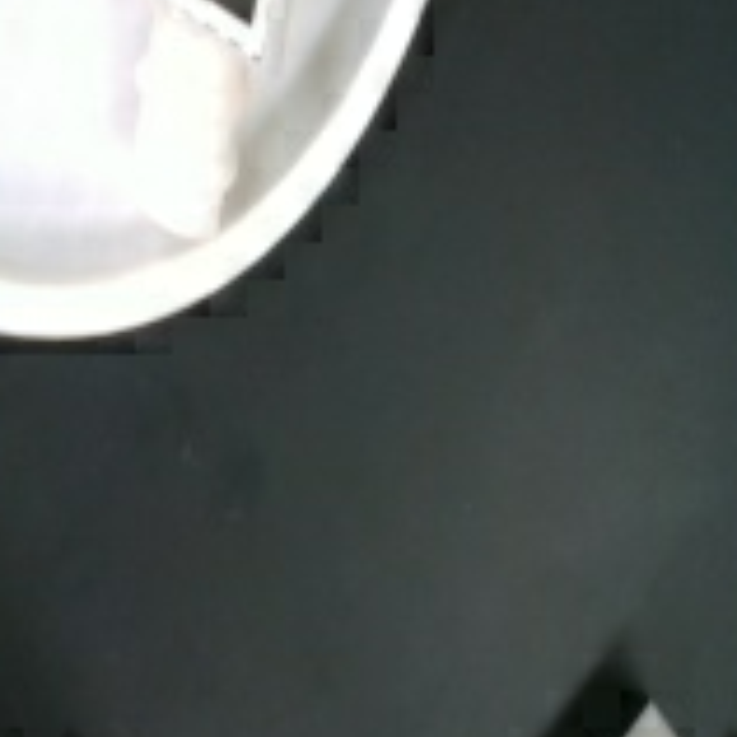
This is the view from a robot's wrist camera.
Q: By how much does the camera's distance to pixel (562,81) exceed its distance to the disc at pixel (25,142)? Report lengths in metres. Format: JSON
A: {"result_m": 0.027}
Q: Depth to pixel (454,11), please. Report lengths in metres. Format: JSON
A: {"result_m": 0.192}
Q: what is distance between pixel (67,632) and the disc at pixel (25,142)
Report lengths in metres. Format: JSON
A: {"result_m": 0.071}
